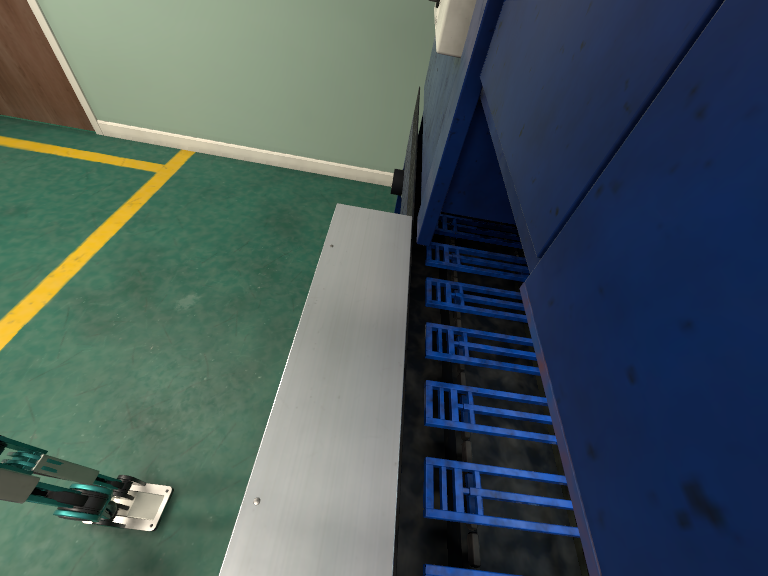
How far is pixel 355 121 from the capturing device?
80.24 inches

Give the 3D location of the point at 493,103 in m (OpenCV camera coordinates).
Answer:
(0.128, -0.215, 0.381)

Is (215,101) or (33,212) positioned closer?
(33,212)

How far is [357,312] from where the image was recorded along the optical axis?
0.578m

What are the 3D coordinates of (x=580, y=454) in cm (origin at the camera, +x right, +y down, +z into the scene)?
(9.2, 7.8, 15.3)

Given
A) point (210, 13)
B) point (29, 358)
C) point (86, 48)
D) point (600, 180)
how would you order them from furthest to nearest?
1. point (86, 48)
2. point (210, 13)
3. point (29, 358)
4. point (600, 180)

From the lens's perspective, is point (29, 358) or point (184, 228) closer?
point (29, 358)

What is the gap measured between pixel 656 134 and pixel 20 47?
3.135 metres

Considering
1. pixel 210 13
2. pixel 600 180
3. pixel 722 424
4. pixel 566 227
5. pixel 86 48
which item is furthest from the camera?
pixel 86 48

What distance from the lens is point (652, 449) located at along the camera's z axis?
11.8 cm

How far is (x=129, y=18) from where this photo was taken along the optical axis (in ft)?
5.720

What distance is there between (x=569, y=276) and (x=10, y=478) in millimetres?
831

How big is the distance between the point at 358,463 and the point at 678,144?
1.430ft

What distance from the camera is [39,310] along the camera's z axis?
1.362 meters

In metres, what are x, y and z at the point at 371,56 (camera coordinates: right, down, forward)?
(-0.068, -1.258, 1.774)

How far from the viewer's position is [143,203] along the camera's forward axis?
73.46 inches

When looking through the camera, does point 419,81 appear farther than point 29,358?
Yes

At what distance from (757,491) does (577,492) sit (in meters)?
0.075

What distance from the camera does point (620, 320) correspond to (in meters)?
0.142

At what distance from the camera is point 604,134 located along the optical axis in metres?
0.172

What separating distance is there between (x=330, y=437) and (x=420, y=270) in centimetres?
69.3

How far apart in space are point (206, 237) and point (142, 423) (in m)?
0.978

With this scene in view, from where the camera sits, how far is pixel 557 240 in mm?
202
